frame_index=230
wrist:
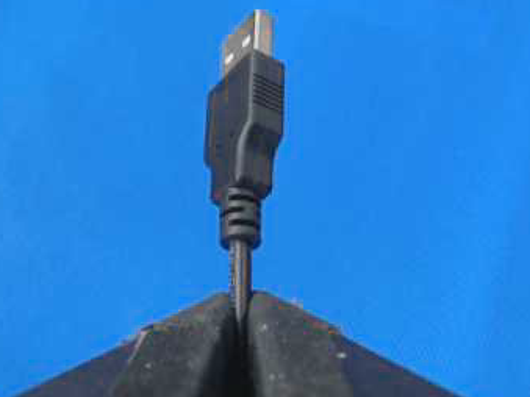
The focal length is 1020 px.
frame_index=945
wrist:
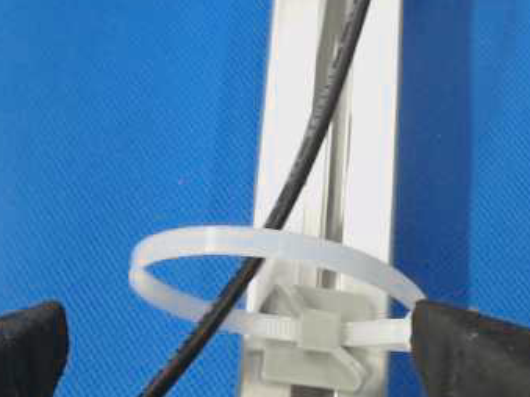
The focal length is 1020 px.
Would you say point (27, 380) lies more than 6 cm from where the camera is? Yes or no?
yes
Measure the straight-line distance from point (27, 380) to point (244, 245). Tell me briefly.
Looks like 3.7 cm.
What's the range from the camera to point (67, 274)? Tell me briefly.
About 23.4 cm from the camera.
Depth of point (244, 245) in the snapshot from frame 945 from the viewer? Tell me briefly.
I'd estimate 14.9 cm.
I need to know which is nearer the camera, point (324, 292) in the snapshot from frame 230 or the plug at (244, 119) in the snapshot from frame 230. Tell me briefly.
Should be the plug at (244, 119) in the snapshot from frame 230.
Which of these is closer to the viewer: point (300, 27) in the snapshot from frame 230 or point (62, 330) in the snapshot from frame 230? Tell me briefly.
point (62, 330) in the snapshot from frame 230
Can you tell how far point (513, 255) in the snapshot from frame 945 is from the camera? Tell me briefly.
Roughly 24.1 cm.
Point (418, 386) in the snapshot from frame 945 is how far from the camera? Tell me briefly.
The depth is 22.5 cm.
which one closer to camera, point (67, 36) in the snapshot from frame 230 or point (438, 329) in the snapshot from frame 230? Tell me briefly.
Point (438, 329) in the snapshot from frame 230, by the look of it.
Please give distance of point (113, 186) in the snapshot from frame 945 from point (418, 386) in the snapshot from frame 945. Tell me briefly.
They're about 8.6 cm apart.
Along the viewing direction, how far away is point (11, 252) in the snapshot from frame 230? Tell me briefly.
The camera is 28.6 cm from point (11, 252) in the snapshot from frame 230.
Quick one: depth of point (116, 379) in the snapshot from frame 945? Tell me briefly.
That's 22.3 cm.
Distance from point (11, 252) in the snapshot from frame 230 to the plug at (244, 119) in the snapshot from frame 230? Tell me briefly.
I'd say 15.4 cm.
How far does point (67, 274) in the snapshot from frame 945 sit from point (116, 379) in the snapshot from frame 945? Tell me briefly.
Roughly 2.8 cm in a straight line.
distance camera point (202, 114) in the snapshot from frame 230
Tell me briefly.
Its depth is about 31.5 cm.
